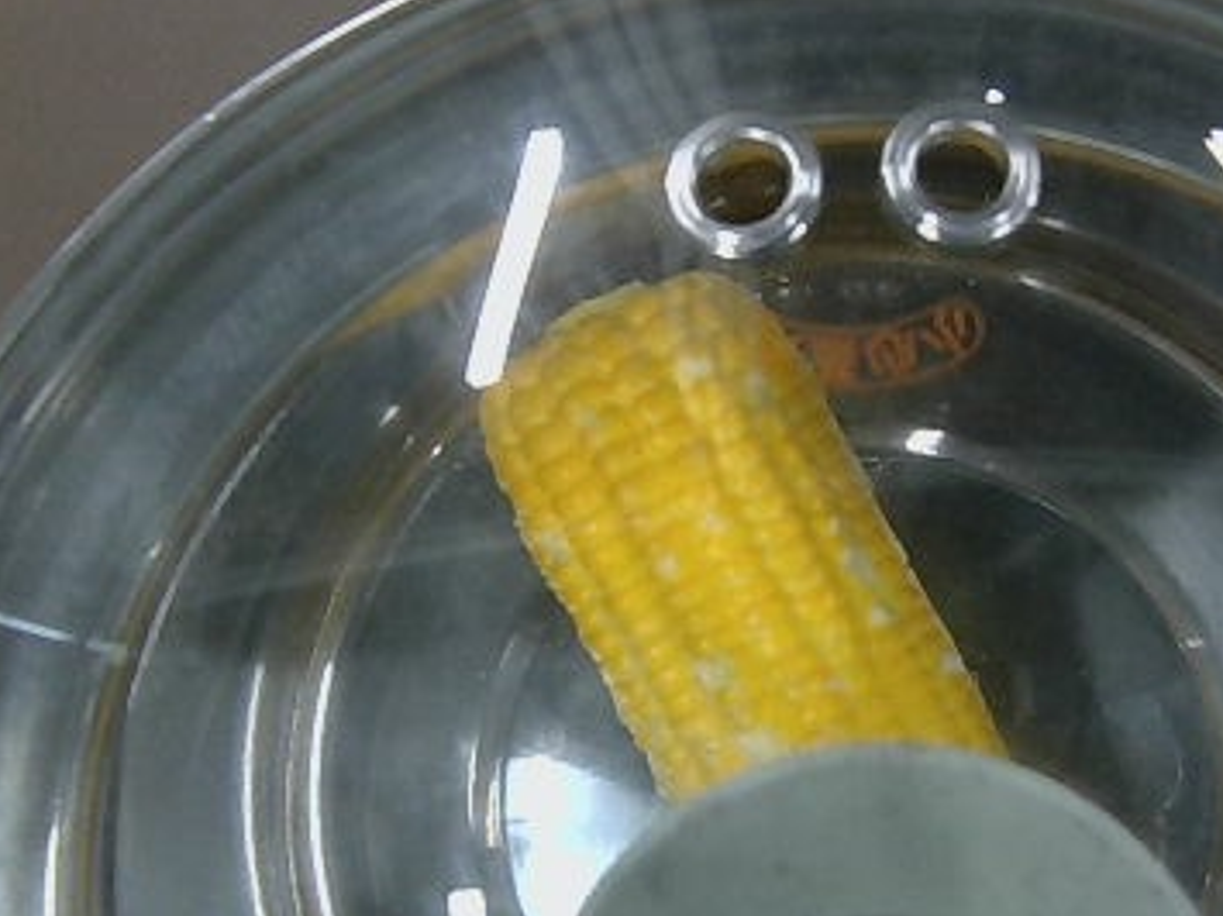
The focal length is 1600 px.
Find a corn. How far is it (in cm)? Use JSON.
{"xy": [718, 552], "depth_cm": 22.4}
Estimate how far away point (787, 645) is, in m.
0.225
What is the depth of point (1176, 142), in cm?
20.5
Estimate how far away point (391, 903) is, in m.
0.289
